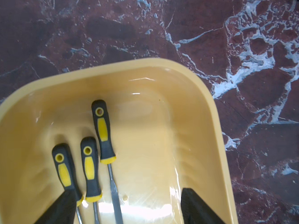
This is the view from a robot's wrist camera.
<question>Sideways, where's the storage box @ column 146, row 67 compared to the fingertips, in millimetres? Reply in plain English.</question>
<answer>With respect to the gripper tips, the lateral displacement of the storage box @ column 146, row 67 is 13 mm right.</answer>
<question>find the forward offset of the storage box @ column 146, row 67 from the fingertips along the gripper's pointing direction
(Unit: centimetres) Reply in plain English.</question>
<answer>The forward offset of the storage box @ column 146, row 67 from the gripper's fingertips along the gripper's pointing direction is 5 cm.</answer>
